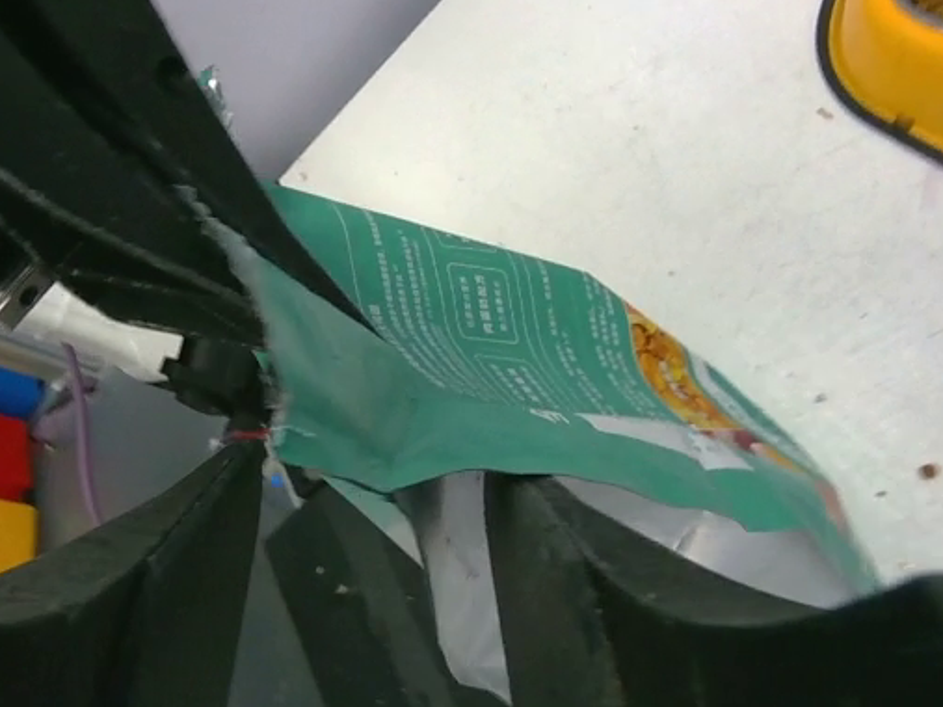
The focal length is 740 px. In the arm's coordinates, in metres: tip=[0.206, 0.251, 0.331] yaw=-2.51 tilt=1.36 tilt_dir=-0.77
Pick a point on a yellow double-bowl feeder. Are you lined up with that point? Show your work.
Yellow double-bowl feeder: at (904, 66)
Going straight down, the gripper lands at: (756, 607)
Gap right in the picture ≈ 0.140 m
Gap up in the picture ≈ 0.276 m
Picture right, in the arm's axes = (cos(yaw), sin(yaw)) = (cos(-2.51), sin(-2.51)) = (-0.807, -0.590)
Picture up, in the arm's axes = (-sin(yaw), cos(yaw)) = (0.590, -0.807)
Move = gap right × picture right + gap up × picture up = 0.140 × (-0.807, -0.590) + 0.276 × (0.590, -0.807) = (0.050, -0.305) m
New position = tip + move = (0.206, 0.251) + (0.050, -0.305) = (0.256, -0.054) m
Length of the move = √(0.050² + (-0.305)²) = 0.309 m
Lined up (within 0.02 m)? 0.309 ≥ 0.02, so no
